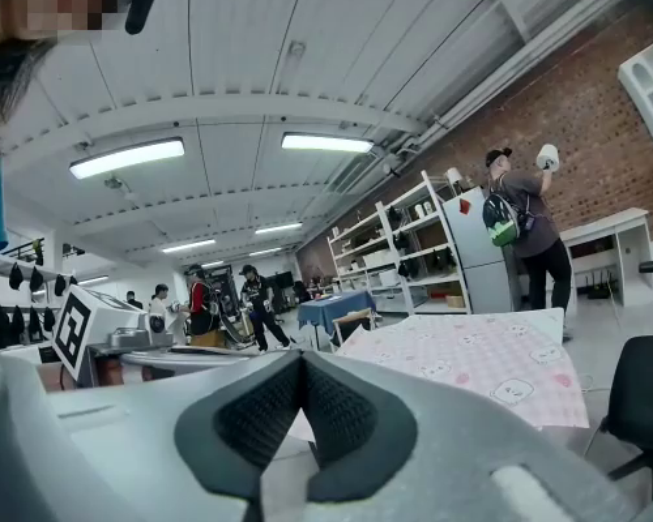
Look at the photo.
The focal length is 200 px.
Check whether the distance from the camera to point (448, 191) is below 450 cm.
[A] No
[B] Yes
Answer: B
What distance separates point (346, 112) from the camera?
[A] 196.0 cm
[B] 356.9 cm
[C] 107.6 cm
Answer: A
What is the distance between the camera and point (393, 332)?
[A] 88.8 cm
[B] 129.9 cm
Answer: A
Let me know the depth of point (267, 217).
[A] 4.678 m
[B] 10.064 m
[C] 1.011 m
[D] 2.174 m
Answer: A
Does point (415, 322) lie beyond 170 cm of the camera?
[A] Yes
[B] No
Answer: B
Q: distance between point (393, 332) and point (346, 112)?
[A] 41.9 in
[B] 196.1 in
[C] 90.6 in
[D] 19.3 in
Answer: C
